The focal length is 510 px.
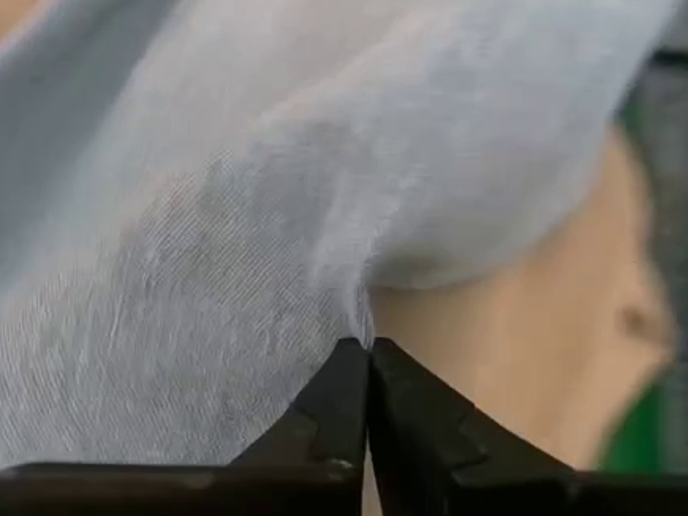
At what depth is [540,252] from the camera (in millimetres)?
158

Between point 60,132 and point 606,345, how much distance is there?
7.08 inches

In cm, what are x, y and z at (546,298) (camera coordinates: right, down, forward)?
(5.9, 1.2, 15.6)

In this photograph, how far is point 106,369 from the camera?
0.117 meters

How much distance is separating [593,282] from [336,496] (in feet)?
0.477

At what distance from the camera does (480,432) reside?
0.066 metres

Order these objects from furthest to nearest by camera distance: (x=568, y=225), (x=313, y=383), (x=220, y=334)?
1. (x=568, y=225)
2. (x=220, y=334)
3. (x=313, y=383)

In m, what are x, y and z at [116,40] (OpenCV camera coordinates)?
(-0.074, -0.071, 0.162)

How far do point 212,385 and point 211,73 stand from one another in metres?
0.096

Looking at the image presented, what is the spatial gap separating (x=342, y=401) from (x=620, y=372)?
115 mm

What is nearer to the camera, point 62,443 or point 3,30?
point 62,443

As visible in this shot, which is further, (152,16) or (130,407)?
(152,16)

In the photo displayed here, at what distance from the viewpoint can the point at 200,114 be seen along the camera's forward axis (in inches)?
6.00

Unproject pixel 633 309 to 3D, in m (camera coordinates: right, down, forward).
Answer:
(0.086, 0.015, 0.159)

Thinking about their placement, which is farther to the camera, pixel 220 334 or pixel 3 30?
pixel 3 30

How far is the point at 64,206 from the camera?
0.151 metres

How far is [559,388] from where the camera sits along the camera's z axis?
15.2cm

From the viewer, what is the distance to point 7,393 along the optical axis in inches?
4.68

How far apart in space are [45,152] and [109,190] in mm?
28

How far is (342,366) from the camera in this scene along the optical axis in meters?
0.089

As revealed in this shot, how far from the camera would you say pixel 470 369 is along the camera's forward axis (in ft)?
0.482

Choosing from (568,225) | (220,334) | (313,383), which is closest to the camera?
(313,383)
